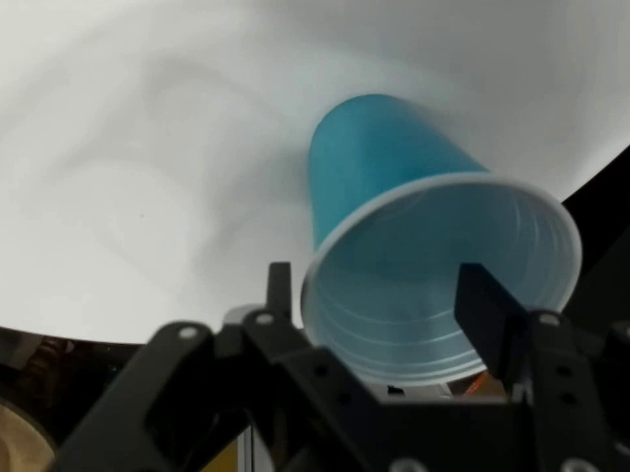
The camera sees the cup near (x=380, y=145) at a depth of 7.2 inches.
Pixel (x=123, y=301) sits 11.9 inches from the camera.
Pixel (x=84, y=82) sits 8.7 inches from the camera.
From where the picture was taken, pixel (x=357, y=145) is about 7.5 inches away.
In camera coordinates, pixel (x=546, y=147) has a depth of 10.9 inches.
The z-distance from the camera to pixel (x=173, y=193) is 10.4 inches.
